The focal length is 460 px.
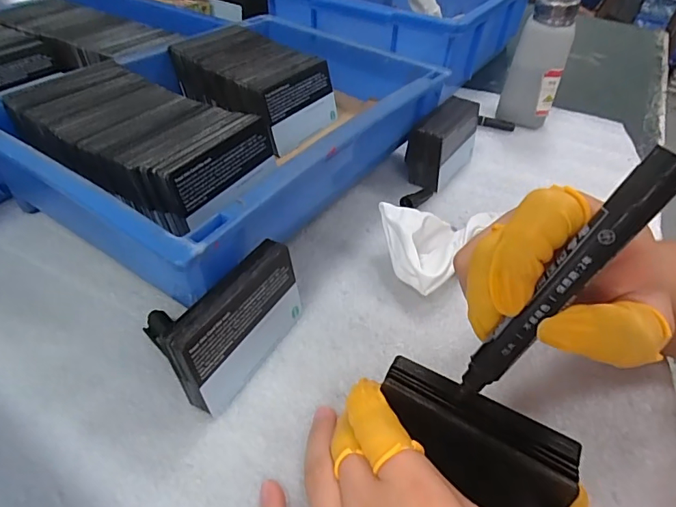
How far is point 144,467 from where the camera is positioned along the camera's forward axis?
0.22m

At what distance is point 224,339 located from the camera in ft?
0.76

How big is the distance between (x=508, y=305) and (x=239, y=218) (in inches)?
5.24

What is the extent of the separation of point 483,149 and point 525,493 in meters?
0.35

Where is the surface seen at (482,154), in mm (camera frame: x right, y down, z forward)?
(143, -98, 452)

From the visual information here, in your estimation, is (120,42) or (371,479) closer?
(371,479)

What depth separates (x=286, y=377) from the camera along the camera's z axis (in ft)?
0.84

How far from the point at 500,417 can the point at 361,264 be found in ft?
0.51

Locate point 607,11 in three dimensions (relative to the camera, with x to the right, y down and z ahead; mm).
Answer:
(980, -877, 1656)

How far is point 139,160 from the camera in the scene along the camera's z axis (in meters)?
0.26

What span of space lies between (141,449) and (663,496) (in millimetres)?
259

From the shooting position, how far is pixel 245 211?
0.23m

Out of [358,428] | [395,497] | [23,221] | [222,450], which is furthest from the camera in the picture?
[23,221]

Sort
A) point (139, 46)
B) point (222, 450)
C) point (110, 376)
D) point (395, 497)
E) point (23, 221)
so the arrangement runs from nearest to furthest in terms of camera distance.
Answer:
point (395, 497) < point (222, 450) < point (110, 376) < point (23, 221) < point (139, 46)

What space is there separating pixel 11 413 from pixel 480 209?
348mm

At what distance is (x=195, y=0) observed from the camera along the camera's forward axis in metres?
0.60

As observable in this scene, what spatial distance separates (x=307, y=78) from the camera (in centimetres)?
37.2

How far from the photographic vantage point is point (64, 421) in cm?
22.8

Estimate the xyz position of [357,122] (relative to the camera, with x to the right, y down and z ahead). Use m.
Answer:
(0.013, -0.089, 0.311)

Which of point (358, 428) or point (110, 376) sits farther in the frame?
point (110, 376)

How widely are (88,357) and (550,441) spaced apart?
0.24 m

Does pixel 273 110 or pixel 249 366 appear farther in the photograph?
pixel 273 110

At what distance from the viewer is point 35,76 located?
1.407 feet
